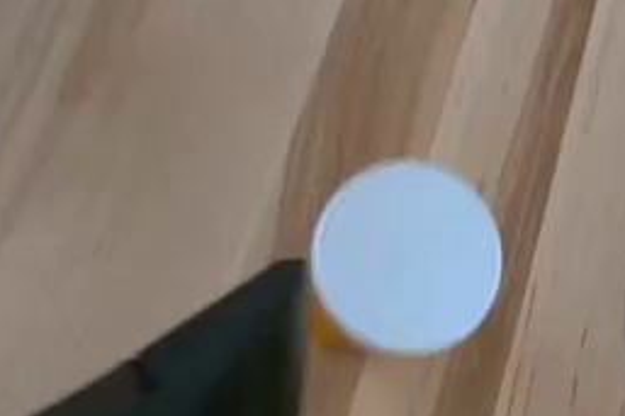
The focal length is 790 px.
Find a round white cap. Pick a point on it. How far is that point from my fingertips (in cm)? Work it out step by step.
Where the fingertips would meet: at (481, 309), depth ≈ 11.0 cm
Round white cap: at (407, 239), depth ≈ 18.4 cm
Ahead = object depth − fingertip depth = 18.4 − 11.0 = 7.4 cm
Right of the fingertips ≈ -1.0 cm
Down from the fingertips ≈ -0.3 cm
Total distance = √(ahead² + right² + down²) = √(7.4² + (-1.0)² + (-0.3)²) = 7.5 cm
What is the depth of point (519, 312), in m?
0.257
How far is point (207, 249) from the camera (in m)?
0.236
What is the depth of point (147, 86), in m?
0.243
